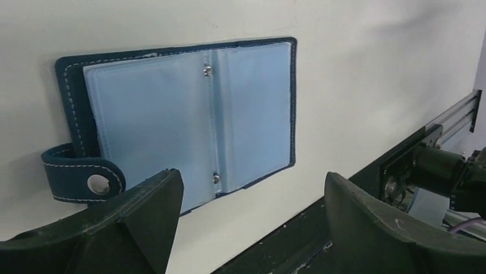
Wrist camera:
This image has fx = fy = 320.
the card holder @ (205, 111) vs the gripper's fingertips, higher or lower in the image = higher
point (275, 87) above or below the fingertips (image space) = above
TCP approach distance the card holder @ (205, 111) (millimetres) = 51
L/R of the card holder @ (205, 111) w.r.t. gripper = left
